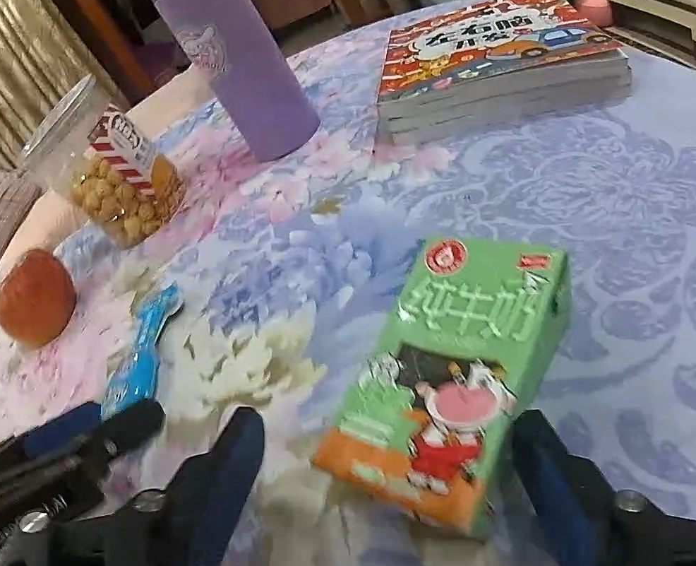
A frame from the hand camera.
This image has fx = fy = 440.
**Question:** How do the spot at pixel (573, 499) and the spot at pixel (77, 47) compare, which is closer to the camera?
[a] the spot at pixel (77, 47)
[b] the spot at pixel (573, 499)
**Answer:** [b]

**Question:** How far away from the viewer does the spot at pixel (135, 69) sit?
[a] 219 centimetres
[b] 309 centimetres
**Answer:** [a]

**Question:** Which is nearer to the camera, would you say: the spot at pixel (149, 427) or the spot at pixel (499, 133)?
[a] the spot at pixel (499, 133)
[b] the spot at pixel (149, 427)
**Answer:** [b]

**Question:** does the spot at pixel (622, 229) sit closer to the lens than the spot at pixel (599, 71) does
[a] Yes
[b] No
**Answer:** [a]

